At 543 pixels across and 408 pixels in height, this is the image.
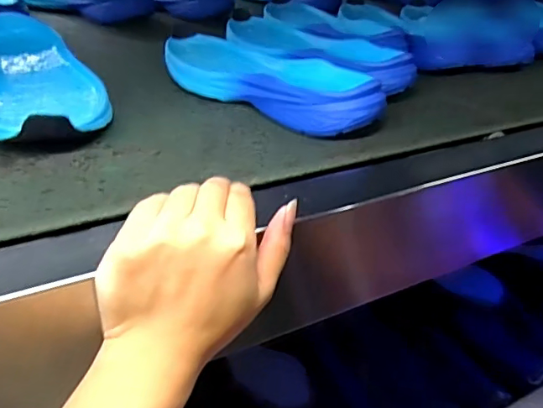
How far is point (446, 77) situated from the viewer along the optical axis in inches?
23.31

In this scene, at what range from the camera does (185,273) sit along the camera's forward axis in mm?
262

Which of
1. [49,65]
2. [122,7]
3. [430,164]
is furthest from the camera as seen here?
[122,7]

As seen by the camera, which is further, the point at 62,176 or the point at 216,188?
the point at 62,176

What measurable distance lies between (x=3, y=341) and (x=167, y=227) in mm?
622

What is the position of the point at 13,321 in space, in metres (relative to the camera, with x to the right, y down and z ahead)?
(-0.374, 0.169, 0.771)

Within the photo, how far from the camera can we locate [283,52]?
0.542 m

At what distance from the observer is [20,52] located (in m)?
0.506

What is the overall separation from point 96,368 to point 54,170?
16.2 cm

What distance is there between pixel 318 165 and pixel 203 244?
0.487 feet

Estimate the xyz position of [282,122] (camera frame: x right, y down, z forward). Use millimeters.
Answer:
(10, -71, 443)

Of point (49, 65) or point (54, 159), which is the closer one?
point (54, 159)

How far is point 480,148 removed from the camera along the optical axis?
41.4cm

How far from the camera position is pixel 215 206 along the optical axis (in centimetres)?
28.6

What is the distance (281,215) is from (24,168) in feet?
0.633

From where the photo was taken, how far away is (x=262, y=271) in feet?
0.942

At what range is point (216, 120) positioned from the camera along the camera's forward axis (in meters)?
0.449

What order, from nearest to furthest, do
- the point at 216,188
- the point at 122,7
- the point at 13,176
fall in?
the point at 216,188 < the point at 13,176 < the point at 122,7

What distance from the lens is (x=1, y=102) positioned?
420 millimetres

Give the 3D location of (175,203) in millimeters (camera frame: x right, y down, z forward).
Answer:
(-52, 0, 282)

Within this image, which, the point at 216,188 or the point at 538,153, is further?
the point at 538,153

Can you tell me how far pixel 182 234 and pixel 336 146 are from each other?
0.193 m

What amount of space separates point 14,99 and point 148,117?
0.108 meters
